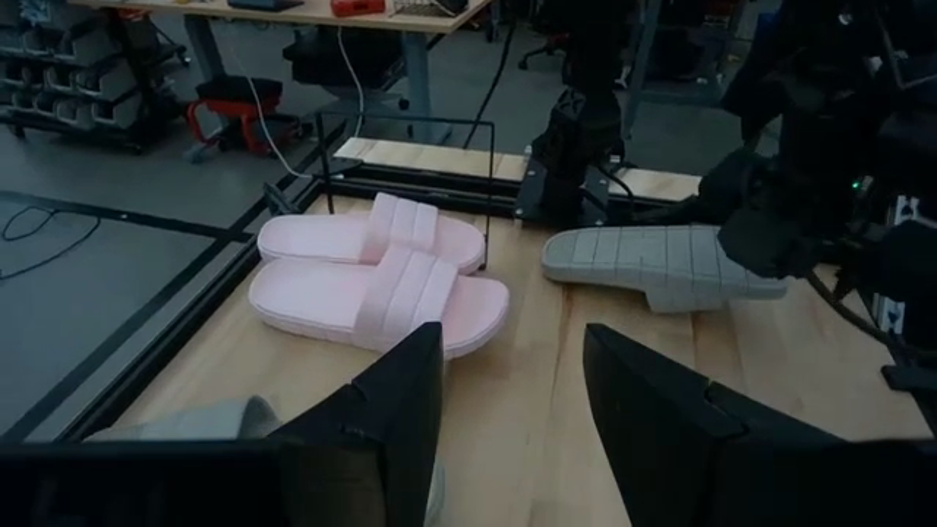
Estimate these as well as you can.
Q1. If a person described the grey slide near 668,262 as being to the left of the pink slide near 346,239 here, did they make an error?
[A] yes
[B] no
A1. A

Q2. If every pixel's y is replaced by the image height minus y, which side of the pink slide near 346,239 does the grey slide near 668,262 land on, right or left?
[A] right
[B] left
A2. A

